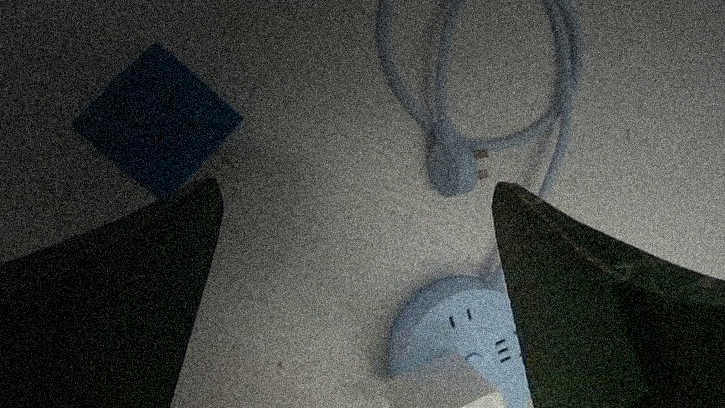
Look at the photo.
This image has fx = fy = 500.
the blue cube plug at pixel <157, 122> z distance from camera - 0.25 m
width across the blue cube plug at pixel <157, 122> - 0.06 m
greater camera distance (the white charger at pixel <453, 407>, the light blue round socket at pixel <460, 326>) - the light blue round socket
